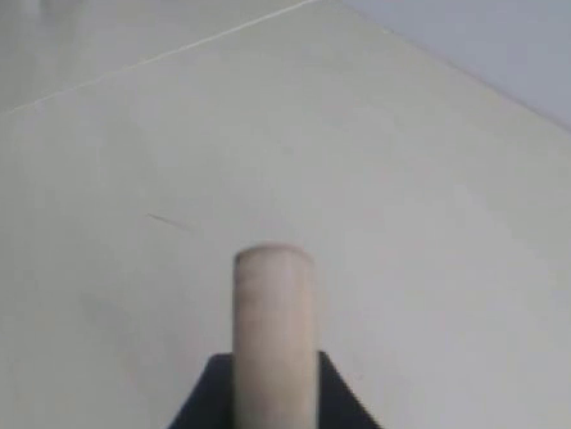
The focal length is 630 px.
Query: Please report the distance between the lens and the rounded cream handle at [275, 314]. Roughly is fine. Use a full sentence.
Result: In camera coordinates, the rounded cream handle at [275, 314] has a depth of 85 mm.
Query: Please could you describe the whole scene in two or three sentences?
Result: A pale, cream-coloured rod with a rounded end rises from the bottom of the photo, between the dark fingers of a gripper. Behind it is a mostly bare, pale grey surface with a small dark mark and a thin light line crossing the upper left. A bluish-grey area fills the top right corner, and the image is rather blurry.
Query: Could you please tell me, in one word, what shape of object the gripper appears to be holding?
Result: Cylinder
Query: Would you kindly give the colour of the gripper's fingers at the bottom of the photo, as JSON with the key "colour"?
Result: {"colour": "black"}
